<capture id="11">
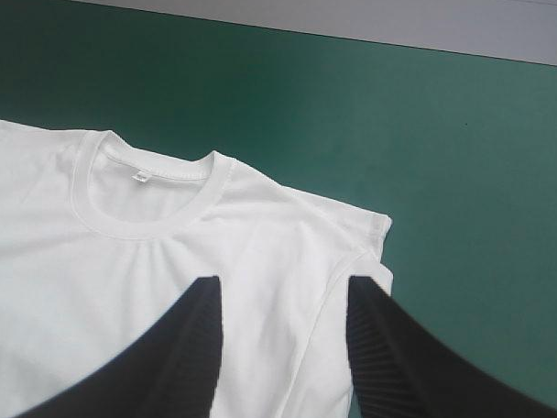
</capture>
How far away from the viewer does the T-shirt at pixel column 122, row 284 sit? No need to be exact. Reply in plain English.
It's roughly 44 cm from the lens.
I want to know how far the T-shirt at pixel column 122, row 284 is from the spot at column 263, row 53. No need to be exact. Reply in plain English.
Straight line: 39 cm.
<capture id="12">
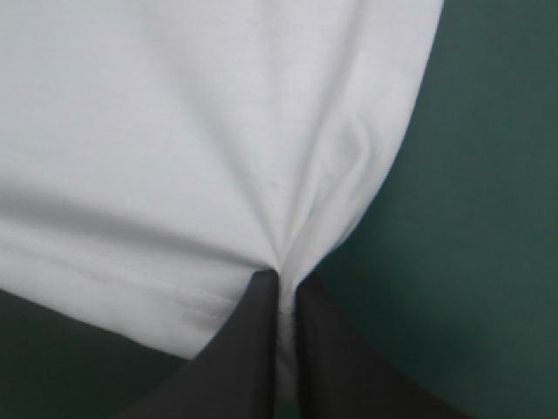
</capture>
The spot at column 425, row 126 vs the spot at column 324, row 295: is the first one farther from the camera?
yes
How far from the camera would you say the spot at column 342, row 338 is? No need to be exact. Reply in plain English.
The spot at column 342, row 338 sits about 8 cm away.
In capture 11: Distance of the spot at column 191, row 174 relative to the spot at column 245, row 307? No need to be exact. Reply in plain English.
Approximately 17 cm.
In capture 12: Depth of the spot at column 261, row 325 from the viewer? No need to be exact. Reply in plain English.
I'd estimate 9 cm.
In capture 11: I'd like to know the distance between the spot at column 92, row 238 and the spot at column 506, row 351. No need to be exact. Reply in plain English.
It comes to 40 cm.
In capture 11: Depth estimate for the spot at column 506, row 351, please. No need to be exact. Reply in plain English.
39 cm from the camera.
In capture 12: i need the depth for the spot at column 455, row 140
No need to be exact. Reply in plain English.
18 cm.
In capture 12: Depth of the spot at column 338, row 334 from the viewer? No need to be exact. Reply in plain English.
About 8 cm.
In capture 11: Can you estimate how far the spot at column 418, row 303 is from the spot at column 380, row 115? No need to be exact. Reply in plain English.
I get 25 cm.
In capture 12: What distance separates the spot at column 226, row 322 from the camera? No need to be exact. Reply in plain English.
9 cm from the camera.
